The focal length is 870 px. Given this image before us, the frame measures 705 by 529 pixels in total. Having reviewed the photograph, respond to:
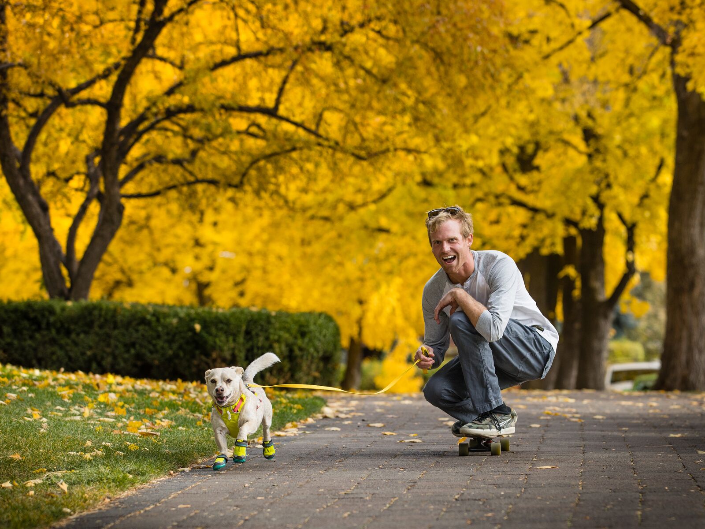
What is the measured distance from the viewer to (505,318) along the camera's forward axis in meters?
5.47

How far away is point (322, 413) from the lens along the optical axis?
9060 mm

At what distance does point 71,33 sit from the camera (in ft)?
36.7

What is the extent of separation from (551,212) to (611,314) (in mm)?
2981

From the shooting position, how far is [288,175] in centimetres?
1502

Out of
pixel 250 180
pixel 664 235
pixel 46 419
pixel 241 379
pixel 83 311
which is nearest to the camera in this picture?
pixel 241 379

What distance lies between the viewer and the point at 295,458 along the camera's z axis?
19.4 feet

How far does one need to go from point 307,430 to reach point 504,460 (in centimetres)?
254

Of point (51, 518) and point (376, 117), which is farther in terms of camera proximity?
point (376, 117)

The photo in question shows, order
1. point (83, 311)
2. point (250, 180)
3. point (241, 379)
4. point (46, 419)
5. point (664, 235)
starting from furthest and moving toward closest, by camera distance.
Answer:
point (664, 235), point (250, 180), point (83, 311), point (46, 419), point (241, 379)

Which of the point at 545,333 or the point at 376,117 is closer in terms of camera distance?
the point at 545,333

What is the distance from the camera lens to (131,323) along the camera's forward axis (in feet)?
40.2

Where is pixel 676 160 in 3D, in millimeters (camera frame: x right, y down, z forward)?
(5566, -1785, 14962)

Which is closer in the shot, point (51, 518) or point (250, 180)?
point (51, 518)

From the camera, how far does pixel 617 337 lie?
51.8m

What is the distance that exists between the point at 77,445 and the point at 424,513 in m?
2.89

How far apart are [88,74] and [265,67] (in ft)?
8.76

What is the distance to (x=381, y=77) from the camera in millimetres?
13214

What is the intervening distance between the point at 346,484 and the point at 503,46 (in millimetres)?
9295

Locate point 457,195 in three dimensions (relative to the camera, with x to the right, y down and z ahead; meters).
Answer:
(2.30, -1.51, 19.13)

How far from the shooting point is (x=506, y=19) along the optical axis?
1281 centimetres

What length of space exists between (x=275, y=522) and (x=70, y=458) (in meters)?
2.12

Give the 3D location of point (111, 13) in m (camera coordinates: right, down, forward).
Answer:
(-3.52, -3.67, 12.82)
